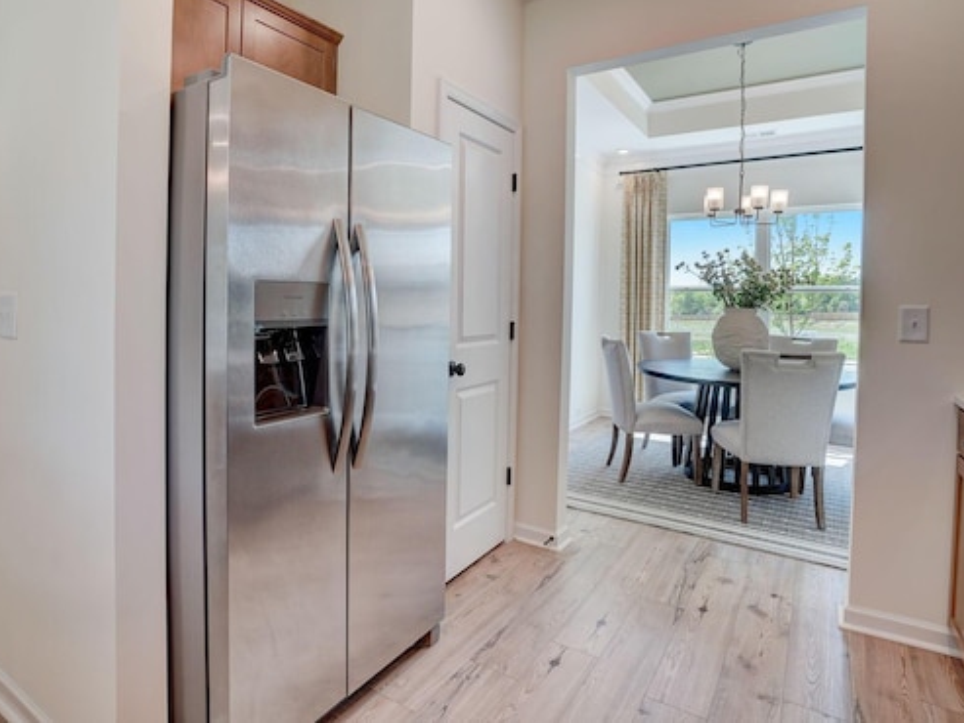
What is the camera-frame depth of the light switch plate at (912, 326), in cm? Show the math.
Edge pixels: (914, 305), (914, 343)
Actual size parallel to the image plane ≈ 14.4 cm
Size in the image = 343 − 305 = 38 px
Focal length ≈ 590 px
Distance from the camera = focal length × actual size ÷ size in the image = 590 × 14.4 ÷ 38 = 223.6 cm
